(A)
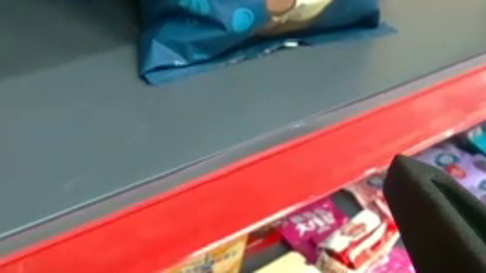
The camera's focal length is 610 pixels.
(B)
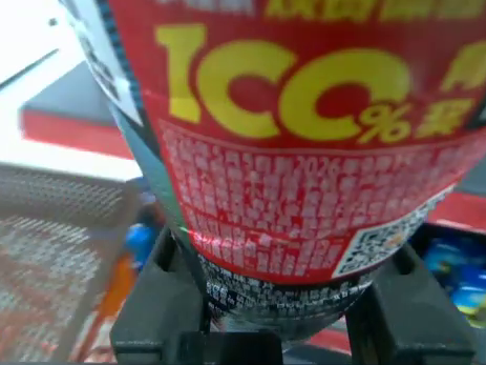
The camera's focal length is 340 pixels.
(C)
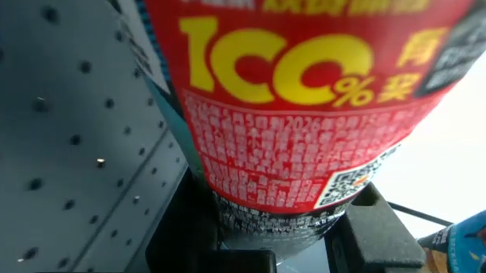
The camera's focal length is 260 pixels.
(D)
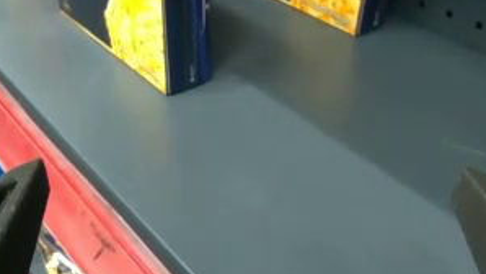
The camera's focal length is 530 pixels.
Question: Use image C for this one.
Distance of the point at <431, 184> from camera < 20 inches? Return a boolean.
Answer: True

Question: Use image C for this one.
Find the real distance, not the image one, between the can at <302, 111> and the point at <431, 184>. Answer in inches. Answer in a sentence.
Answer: The distance is about 9.9 inches.

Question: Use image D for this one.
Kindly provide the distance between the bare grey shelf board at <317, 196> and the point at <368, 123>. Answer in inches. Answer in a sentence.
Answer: My estimate is 3.0 inches.

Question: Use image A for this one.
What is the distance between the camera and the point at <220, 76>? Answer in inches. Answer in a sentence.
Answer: That's 16.2 inches.

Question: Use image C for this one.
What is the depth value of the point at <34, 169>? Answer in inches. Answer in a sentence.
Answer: That's 4.9 inches.

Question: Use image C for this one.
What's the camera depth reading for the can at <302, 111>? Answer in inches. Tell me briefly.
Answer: 1.5 inches, roughly.

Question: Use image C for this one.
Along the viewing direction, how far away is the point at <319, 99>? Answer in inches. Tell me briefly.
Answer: About 1.4 inches.

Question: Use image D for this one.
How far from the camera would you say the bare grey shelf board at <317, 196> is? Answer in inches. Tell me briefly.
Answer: Depth: 11.6 inches.

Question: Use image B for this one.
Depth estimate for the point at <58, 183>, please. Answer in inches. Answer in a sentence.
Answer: I'd estimate 18.1 inches.

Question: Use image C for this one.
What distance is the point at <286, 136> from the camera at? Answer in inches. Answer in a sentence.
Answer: Its depth is about 1.7 inches.

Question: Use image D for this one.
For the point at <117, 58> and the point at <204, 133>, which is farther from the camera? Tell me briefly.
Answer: The point at <117, 58>, I'd say.

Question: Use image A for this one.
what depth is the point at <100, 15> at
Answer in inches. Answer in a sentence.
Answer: I'd say 18.4 inches.

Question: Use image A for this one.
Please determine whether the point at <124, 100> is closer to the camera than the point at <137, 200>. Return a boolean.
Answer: False

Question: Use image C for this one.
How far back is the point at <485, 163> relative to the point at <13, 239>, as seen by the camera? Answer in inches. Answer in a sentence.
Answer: It's 4.5 inches farther away.

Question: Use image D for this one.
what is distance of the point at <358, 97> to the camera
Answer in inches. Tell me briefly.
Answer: Around 14.6 inches.

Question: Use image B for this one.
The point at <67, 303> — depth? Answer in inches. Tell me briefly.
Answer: About 15.9 inches.

